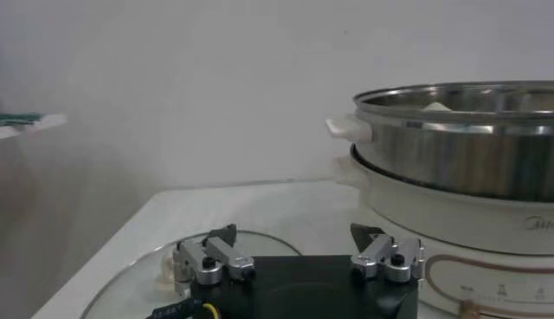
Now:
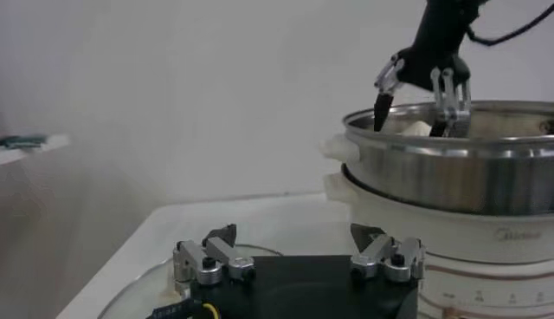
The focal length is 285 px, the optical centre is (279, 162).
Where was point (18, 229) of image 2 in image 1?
[16, 212]
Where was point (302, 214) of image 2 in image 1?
[306, 202]
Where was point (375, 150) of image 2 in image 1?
[388, 128]
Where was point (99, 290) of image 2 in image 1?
[92, 275]
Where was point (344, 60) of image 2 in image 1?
[353, 40]
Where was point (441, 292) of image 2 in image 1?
[459, 285]
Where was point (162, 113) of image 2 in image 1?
[162, 94]
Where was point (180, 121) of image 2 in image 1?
[181, 103]
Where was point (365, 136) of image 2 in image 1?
[378, 113]
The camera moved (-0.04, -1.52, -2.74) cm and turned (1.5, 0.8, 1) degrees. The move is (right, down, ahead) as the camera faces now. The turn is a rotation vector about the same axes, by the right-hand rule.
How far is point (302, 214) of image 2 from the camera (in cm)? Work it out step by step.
In image 1: (306, 202)
Lens distortion: small
With the camera's turn undone = (306, 202) rotated by (-1.5, -0.8, -1) degrees = (303, 209)
Disparity in y = 209 - 214 = -5 px, too small to triangulate
Depth by eye ≈ 61.3 cm
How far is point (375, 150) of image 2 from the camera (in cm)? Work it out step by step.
In image 1: (388, 128)
Lens distortion: small
With the camera's turn undone = (388, 128) rotated by (-1.5, -0.8, -1) degrees = (383, 134)
Disparity in y = 134 - 150 = -16 px
Pixels from centre = 134 - 162 = -28 px
Depth = (focal length × move down - pixels from centre × move ahead) / disparity = (285 × (-1.52) - (-28) × (-2.74)) / (-16) = (-433.2 - 76.72) / (-16) = -509.92 / (-16) = 31.9 cm
